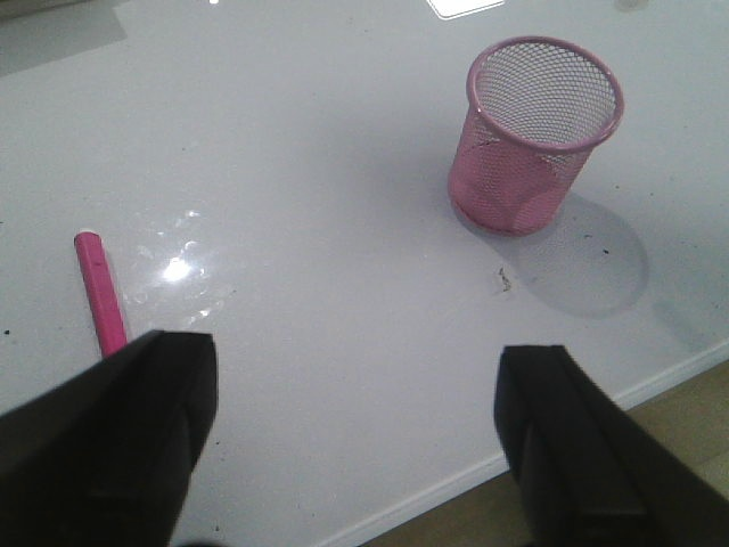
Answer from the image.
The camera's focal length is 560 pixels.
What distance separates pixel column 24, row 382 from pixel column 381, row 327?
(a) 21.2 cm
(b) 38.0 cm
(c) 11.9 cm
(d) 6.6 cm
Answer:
a
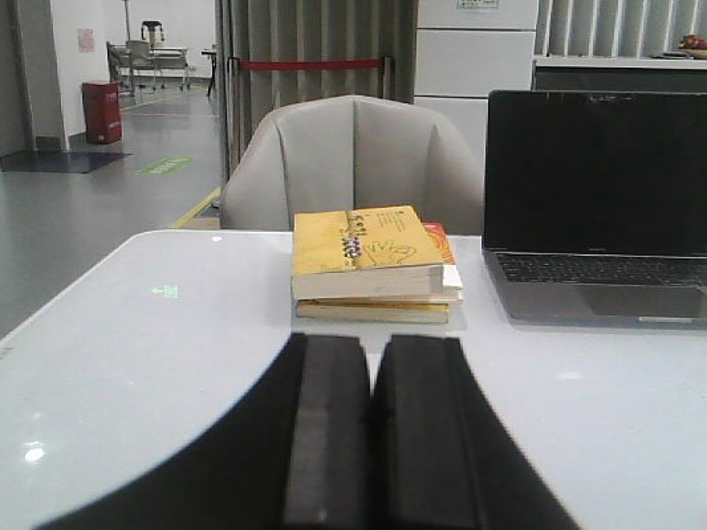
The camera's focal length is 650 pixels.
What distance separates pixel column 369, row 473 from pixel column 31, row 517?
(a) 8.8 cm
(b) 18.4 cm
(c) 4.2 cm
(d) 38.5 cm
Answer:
d
